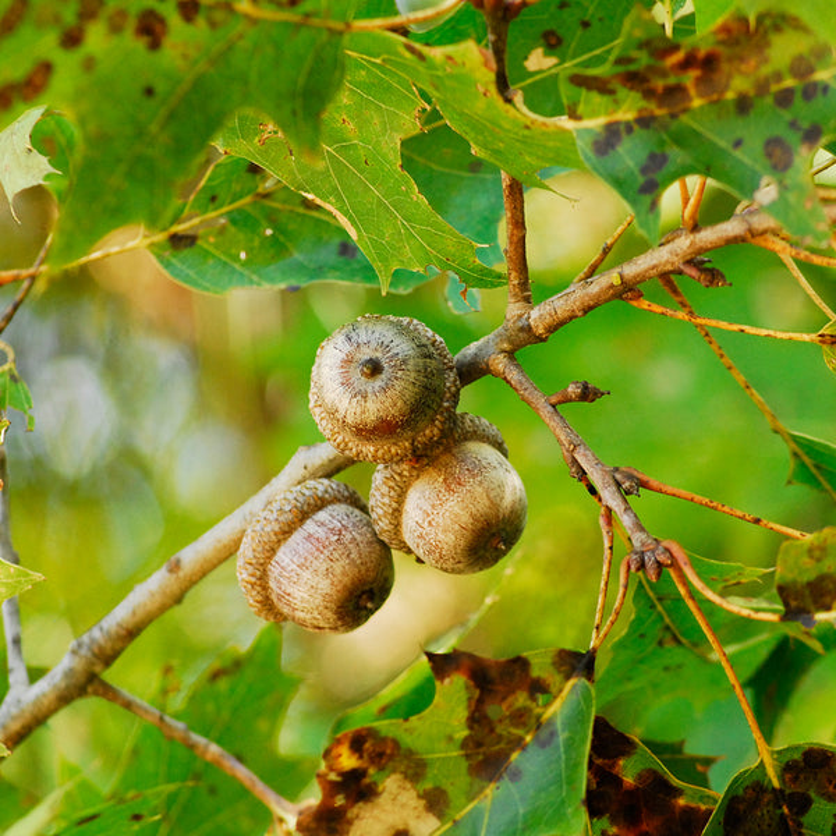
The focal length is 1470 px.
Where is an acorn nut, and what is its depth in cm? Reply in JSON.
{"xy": [453, 502], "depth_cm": 21.2}
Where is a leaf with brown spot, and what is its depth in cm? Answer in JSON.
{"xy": [468, 754], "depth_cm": 19.5}
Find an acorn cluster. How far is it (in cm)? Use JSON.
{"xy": [408, 482], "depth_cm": 22.2}
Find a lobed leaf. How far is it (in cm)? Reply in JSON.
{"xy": [365, 170], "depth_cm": 20.4}
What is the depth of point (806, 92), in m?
0.166
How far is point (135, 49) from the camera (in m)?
0.163
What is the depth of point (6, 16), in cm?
15.7
